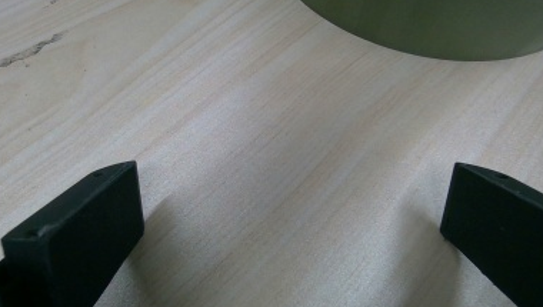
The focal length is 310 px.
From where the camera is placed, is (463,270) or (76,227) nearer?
(76,227)

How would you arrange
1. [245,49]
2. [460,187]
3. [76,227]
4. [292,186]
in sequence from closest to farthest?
[76,227] → [460,187] → [292,186] → [245,49]

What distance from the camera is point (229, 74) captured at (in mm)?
122

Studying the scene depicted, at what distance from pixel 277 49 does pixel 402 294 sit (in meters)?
0.099

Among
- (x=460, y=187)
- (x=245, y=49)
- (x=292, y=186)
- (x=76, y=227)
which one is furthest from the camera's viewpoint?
(x=245, y=49)

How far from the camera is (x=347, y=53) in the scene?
12.9 cm

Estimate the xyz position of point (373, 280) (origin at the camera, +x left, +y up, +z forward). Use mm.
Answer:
(-30, -37, 90)

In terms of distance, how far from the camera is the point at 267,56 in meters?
0.127

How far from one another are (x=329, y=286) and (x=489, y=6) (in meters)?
0.105

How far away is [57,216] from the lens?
0.056 meters

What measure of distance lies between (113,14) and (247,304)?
13.3 centimetres

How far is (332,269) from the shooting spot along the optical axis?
91 mm

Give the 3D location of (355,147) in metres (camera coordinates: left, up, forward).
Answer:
(-0.029, 0.002, 0.109)

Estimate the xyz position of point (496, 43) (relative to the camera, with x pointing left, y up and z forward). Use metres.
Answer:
(-0.085, 0.041, 0.117)

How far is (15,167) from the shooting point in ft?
0.335

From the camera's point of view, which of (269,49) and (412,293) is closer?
(412,293)

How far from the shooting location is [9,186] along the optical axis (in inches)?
3.90

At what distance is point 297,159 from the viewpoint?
0.107 meters

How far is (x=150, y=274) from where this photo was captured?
0.089m

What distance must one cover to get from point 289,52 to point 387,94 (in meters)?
0.043

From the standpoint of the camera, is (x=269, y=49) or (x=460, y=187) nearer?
(x=460, y=187)

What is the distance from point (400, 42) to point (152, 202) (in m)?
0.112

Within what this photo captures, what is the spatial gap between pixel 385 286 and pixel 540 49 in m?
0.120
